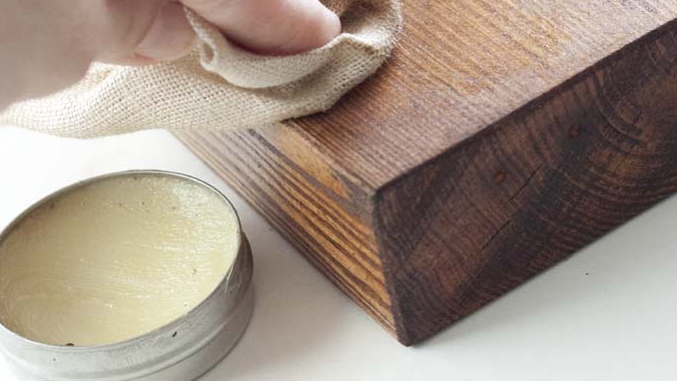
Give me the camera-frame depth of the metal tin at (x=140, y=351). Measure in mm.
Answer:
557 millimeters
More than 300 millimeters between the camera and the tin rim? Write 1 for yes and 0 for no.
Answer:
1
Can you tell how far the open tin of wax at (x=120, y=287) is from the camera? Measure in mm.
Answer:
578 millimeters
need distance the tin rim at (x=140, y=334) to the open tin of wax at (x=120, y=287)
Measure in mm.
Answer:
18 millimeters
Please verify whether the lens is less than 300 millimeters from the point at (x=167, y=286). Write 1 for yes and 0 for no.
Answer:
0
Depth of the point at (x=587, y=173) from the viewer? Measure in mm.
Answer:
588 millimeters
